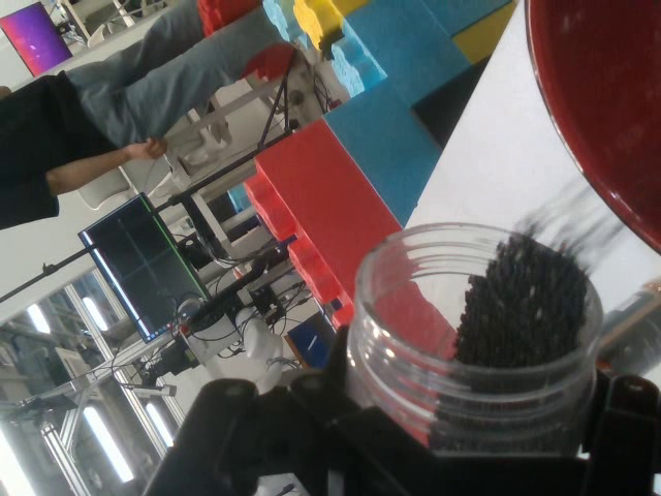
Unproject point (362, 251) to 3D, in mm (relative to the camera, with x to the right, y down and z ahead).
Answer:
(46, 9, 1021)

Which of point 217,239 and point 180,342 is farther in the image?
point 217,239

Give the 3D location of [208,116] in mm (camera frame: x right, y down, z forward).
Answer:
(-520, -538, 2594)

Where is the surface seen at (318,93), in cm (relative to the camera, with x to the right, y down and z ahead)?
(-5.9, -59.3, 243.0)

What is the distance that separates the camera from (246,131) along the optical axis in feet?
9.08

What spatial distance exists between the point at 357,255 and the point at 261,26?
1.25m

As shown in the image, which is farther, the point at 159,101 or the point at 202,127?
the point at 202,127

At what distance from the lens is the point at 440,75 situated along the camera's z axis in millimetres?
1087

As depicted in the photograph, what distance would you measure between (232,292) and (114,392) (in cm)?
269.4

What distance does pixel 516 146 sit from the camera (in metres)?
0.40

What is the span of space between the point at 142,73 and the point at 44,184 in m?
0.50

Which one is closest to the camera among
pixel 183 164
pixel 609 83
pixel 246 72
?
pixel 609 83

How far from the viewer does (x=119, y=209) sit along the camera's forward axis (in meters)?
2.34

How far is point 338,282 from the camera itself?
1.02m

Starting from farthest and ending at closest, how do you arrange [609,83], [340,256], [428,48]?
1. [428,48]
2. [340,256]
3. [609,83]

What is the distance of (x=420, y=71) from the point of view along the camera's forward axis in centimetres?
109.0

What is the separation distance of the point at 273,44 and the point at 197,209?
62.0 centimetres

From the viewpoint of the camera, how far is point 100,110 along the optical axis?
1.95 meters

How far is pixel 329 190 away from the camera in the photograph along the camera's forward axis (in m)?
1.05

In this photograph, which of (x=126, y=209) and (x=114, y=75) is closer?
(x=114, y=75)

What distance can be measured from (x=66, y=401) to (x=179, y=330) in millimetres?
780

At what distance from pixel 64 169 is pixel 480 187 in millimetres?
1736

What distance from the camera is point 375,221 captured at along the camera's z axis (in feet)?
3.39
